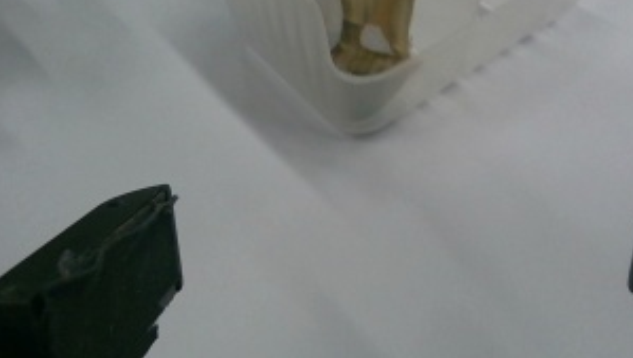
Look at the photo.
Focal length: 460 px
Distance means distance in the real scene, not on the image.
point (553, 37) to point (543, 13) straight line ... 0.028 metres.
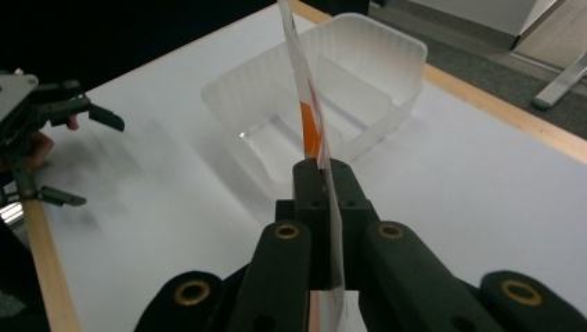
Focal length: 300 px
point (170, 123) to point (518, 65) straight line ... 1.658 metres.
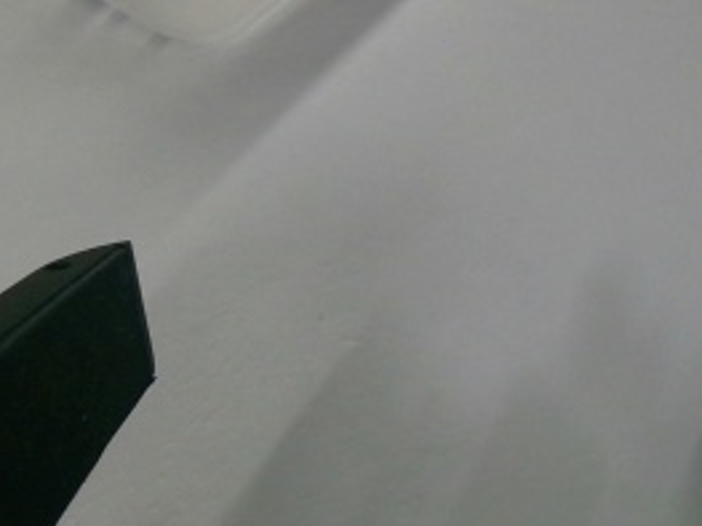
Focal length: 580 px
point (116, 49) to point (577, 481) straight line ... 0.202 metres.
